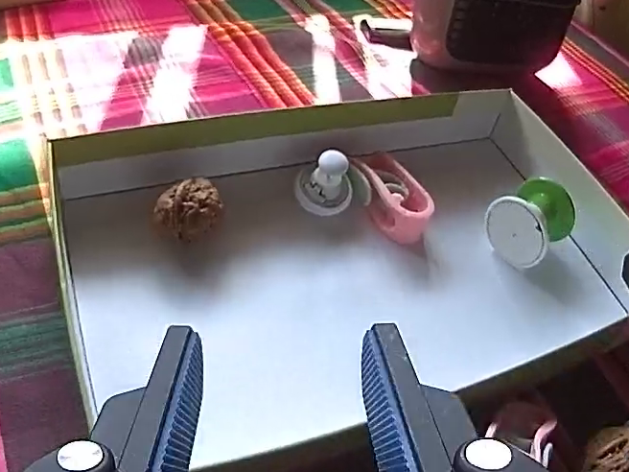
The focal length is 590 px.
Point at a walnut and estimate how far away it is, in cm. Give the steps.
Location: (187, 207)
Edge pixels: (160, 230), (216, 189)
Apparent size = √((216 - 160)² + (230 - 189)²) = 69 px
Physical size ≈ 2.8 cm
Depth = focal length × physical size / apparent size = 590 × 2.8 / 69 = 23.9 cm
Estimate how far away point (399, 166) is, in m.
0.275
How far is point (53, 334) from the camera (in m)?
0.206
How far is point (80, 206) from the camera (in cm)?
25.1
